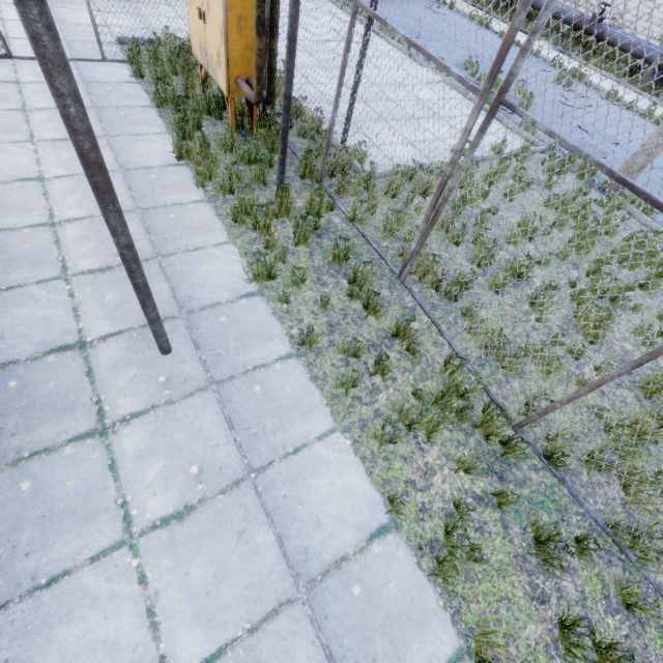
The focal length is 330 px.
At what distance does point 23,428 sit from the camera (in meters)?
2.92

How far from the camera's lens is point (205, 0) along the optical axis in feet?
16.6

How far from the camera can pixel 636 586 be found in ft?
9.83

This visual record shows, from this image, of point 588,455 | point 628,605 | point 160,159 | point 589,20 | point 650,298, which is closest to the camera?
point 628,605

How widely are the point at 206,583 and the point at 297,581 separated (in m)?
0.71

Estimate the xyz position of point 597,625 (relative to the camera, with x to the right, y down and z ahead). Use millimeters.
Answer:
(2356, 2604, 2939)

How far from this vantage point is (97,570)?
2.49 meters

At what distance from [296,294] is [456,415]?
8.09 ft

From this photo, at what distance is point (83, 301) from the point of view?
3.73 metres

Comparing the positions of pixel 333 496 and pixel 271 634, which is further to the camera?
pixel 333 496

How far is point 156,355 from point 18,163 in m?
3.96

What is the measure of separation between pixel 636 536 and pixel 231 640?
154 inches

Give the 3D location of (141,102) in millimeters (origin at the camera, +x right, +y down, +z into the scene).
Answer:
(-3653, -4410, 6371)

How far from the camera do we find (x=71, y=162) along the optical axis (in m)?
5.01

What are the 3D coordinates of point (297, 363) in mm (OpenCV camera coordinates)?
(-389, 365, 3830)

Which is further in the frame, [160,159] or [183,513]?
[160,159]

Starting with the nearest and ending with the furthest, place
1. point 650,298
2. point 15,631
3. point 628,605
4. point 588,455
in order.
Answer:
1. point 15,631
2. point 628,605
3. point 588,455
4. point 650,298

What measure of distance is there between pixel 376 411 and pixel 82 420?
286 centimetres

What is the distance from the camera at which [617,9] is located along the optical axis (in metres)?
19.6

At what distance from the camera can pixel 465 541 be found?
10.2 feet

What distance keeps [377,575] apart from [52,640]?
236 centimetres

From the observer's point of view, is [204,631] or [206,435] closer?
[204,631]

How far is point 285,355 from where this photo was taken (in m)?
3.85
